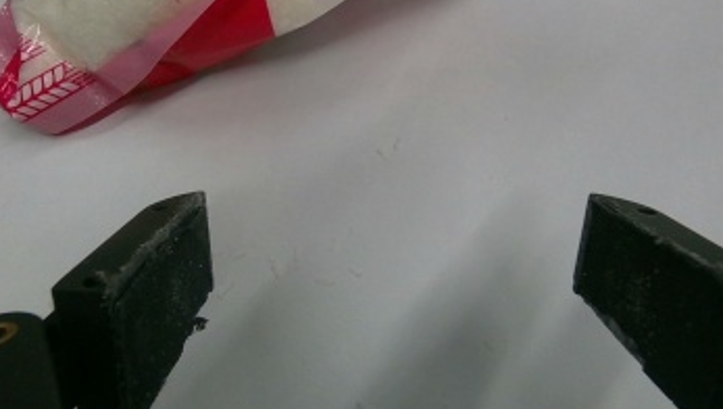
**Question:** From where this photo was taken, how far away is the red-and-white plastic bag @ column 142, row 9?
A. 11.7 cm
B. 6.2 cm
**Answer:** A

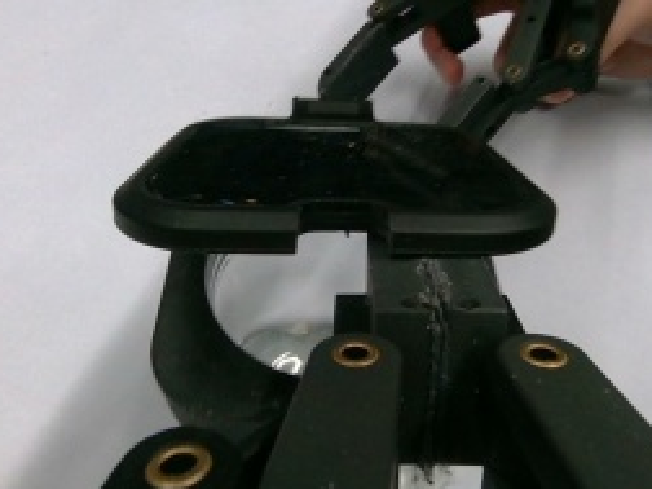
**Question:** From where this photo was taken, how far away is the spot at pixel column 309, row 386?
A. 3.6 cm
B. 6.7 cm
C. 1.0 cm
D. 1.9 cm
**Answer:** B

